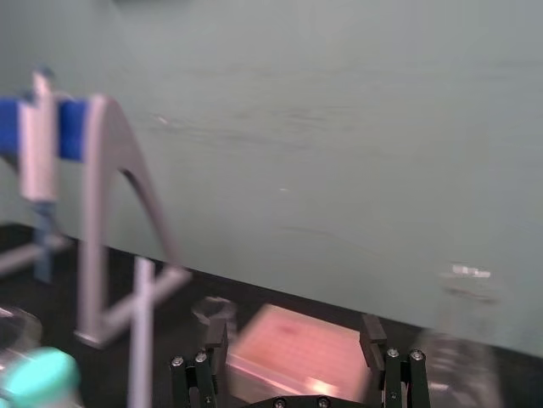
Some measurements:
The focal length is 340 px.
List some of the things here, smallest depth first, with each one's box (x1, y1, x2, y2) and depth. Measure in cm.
- clear glass container: [416, 265, 503, 408]; 25.1 cm
- clear glass container: [0, 306, 42, 380]; 26.5 cm
- pink pipette tip box: [227, 304, 371, 403]; 31.1 cm
- pipette stand: [0, 95, 191, 348]; 34.7 cm
- white plastic stick: [20, 71, 59, 202]; 35.8 cm
- clear glass container: [192, 297, 237, 348]; 38.8 cm

